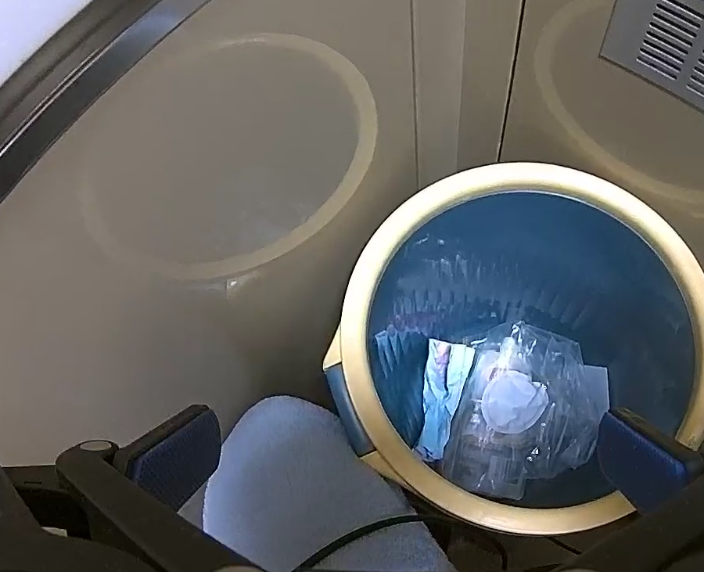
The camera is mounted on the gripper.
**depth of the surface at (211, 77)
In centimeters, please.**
about 23.0cm

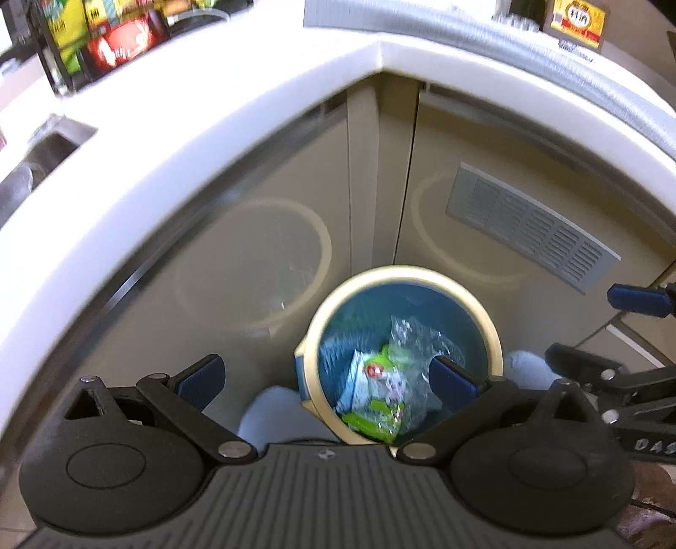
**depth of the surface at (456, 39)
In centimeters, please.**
about 20.3cm

